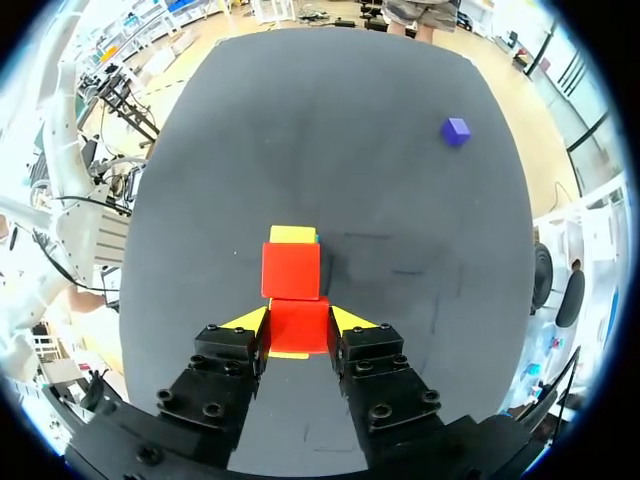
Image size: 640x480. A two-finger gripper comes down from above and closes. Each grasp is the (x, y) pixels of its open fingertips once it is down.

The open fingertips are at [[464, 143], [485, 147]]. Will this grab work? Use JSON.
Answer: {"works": false, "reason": "finger_hits_object"}

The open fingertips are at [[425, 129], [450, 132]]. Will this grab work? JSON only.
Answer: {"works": false, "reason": "finger_hits_object"}

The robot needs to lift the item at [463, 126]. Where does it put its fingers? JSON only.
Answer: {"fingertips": [[443, 115], [464, 156]]}

